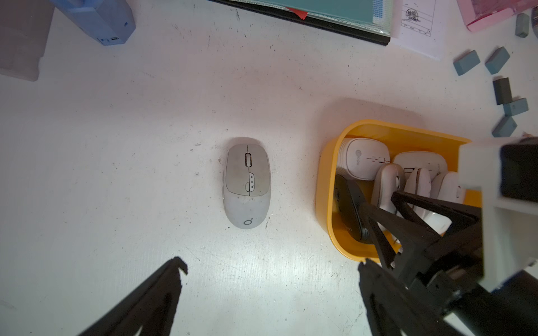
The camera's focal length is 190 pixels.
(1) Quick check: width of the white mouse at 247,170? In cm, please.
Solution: 6 centimeters.
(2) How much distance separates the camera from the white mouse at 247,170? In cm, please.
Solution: 24 centimeters.
